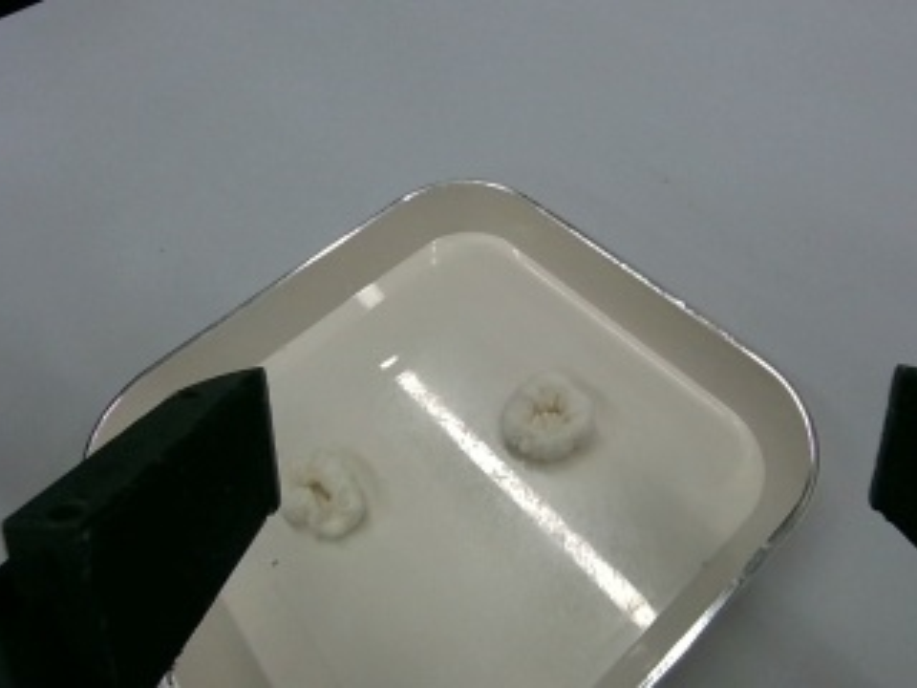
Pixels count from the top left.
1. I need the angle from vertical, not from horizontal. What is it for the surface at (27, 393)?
~90°
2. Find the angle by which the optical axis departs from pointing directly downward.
~37°
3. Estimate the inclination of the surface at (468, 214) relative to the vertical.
~20°
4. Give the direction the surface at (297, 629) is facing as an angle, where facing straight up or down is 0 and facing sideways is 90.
~1°
